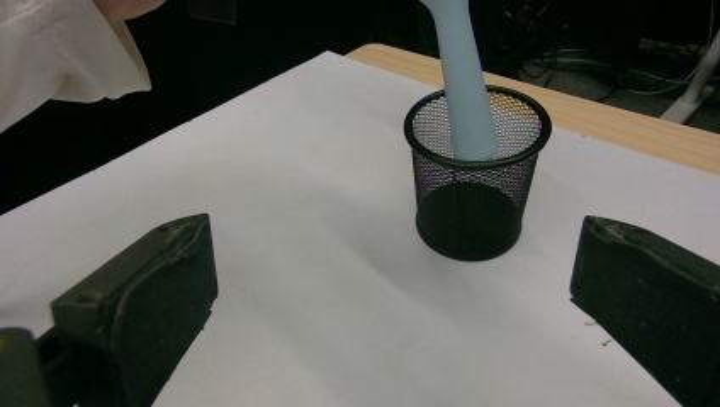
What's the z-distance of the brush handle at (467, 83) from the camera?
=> 22.8 cm
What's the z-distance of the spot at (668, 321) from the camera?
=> 6.4 cm
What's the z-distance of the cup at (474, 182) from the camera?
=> 22.0 cm
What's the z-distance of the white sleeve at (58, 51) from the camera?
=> 14.9 cm
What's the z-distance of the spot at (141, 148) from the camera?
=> 46.2 cm
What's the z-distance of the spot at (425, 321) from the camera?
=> 24.9 cm
